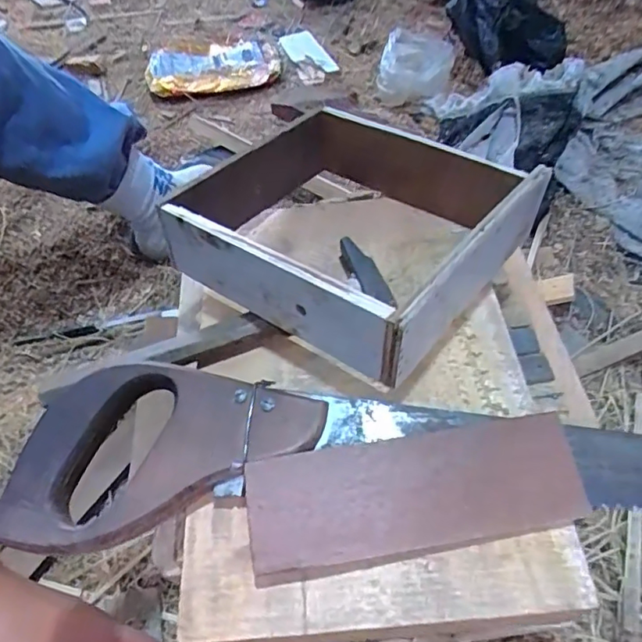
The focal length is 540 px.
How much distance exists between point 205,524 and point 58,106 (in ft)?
1.711

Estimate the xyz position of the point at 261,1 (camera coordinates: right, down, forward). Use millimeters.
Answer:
(-162, -863, 1461)

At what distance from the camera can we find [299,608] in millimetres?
246

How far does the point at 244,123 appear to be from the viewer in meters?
1.069

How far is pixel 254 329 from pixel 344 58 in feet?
3.396

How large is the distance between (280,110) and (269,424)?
0.886m

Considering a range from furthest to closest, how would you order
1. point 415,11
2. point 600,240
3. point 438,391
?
point 415,11, point 600,240, point 438,391

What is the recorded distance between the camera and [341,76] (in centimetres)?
116.6

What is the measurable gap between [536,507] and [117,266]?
73.2 cm

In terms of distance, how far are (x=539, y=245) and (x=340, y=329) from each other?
56.8 centimetres

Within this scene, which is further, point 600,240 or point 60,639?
point 600,240

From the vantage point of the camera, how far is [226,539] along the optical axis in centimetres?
26.7

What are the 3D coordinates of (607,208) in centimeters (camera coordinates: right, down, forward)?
(41.0, -16.1, 77.4)

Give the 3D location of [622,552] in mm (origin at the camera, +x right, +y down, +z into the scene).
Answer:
(281, 216, 504)

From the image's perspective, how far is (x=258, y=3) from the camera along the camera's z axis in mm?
1464

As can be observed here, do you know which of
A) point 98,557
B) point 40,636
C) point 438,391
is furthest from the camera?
point 98,557

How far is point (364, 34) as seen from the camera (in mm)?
1310

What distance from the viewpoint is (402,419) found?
0.287 metres

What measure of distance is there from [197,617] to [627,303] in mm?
676

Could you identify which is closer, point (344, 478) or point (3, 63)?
point (344, 478)

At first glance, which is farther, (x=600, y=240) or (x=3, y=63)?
(x=600, y=240)

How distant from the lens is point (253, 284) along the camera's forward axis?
1.023 ft

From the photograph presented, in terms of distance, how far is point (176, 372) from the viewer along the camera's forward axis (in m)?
0.296
